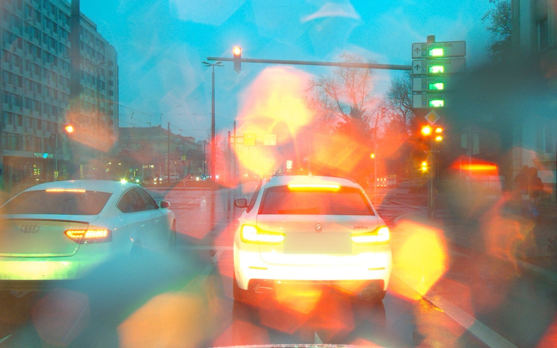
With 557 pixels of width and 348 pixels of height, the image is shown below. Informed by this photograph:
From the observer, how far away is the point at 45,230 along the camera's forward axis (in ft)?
16.4

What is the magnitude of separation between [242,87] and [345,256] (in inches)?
2565

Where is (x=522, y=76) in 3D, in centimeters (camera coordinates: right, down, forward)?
(788, -298, 1544)

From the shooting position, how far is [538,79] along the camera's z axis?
16.9 m

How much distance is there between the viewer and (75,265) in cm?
497

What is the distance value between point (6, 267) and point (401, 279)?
13.4 ft

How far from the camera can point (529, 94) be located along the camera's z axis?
696 inches

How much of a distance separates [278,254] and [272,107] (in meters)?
64.9

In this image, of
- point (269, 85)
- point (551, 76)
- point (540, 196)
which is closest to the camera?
point (540, 196)

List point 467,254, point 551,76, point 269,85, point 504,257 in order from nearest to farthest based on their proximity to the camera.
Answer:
point 504,257 → point 467,254 → point 551,76 → point 269,85

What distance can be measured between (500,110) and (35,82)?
76867mm

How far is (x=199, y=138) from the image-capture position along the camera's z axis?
4442 cm

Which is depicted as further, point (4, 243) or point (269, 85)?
point (269, 85)

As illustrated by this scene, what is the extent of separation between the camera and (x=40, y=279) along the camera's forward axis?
16.1ft

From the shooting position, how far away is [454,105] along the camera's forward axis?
16183 millimetres

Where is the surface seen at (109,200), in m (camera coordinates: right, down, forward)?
(-2.09, 0.34, 5.65)

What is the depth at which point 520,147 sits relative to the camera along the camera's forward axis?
59.7ft

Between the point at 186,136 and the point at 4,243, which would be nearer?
the point at 4,243

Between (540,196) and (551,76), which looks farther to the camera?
(551,76)

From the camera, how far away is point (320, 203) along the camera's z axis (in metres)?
4.89

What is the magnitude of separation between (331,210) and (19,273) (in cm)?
330

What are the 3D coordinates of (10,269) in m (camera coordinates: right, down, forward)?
(-2.84, 0.97, 4.87)

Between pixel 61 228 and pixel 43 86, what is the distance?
83.1 m
